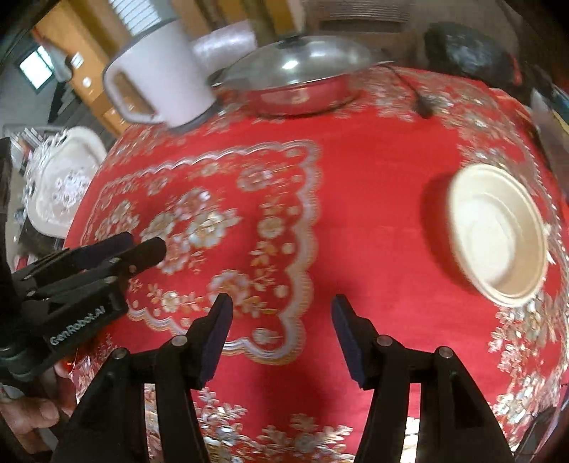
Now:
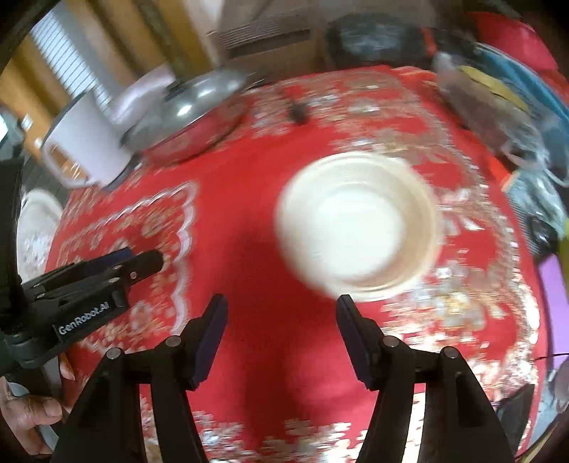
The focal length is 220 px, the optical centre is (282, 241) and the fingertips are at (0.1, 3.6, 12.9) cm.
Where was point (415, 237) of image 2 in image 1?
[526, 259]
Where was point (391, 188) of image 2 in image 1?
[515, 210]
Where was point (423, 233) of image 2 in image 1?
[537, 258]
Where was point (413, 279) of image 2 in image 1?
[530, 294]
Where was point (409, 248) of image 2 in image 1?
[518, 267]
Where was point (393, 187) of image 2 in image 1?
[517, 210]
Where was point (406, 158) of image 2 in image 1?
[523, 185]
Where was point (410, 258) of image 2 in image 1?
[525, 276]
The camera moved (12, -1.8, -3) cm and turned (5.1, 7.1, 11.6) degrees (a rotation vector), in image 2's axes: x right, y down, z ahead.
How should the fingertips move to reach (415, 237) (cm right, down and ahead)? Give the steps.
Match in image 1: (526, 259)
Lens distortion: too large to triangulate
Estimated depth: about 17.9 cm
Right of the camera: about 12.5 cm
Down from the camera: about -0.4 cm
From the fingertips = (right, down, depth) - fingertips = (12.5, -0.4, 17.9) - (0.1, 3.6, 12.9) = (12.4, -4.0, 5.0) cm
Between the fingers? no
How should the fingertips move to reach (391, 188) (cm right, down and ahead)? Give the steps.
Match in image 1: (515, 210)
Lens distortion: too large to triangulate
Estimated depth: about 20.2 cm
Right of the camera: about 11.3 cm
Down from the camera: about -5.5 cm
From the fingertips = (right, down, depth) - fingertips = (11.3, -5.5, 20.2) - (0.1, 3.6, 12.9) = (11.2, -9.1, 7.3) cm
Between the fingers? no
